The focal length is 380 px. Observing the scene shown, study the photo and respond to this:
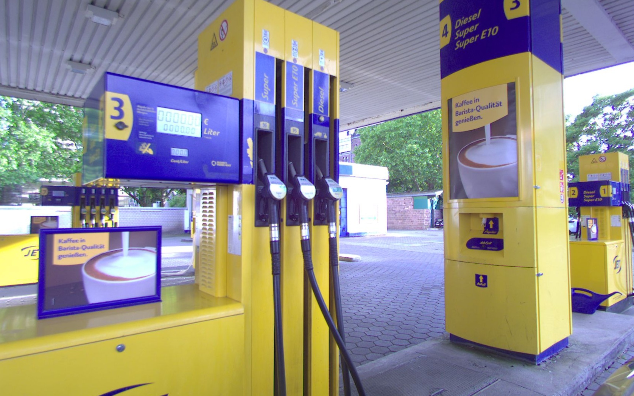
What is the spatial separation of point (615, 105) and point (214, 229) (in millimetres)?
26122

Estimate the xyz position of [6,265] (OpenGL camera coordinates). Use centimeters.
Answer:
(-530, -111, -636)

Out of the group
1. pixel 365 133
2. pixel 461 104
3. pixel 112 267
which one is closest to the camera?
pixel 461 104

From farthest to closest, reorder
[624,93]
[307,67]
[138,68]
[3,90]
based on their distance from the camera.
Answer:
[624,93] > [3,90] > [307,67] > [138,68]

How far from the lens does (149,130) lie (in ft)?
3.91

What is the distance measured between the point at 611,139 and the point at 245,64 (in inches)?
1062

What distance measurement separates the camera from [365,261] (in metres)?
11.0

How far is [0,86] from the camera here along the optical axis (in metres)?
10.0

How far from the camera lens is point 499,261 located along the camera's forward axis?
12.0 m

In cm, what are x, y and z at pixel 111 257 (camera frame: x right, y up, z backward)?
(-431, -121, -784)

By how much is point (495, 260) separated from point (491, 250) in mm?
3977

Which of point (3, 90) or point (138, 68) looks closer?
point (138, 68)

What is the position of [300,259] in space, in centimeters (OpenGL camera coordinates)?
(-45, -164, -1038)

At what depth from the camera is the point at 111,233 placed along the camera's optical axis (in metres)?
7.83

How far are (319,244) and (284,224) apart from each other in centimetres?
973

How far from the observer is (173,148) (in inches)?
48.9

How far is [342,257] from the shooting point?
11478 millimetres

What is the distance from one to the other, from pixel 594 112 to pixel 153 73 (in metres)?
29.3

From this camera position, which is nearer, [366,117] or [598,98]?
[366,117]

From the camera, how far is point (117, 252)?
744 centimetres

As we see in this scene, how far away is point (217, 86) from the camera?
1.41m

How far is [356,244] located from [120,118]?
16.7 meters

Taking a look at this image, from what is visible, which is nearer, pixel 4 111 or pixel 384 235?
pixel 384 235
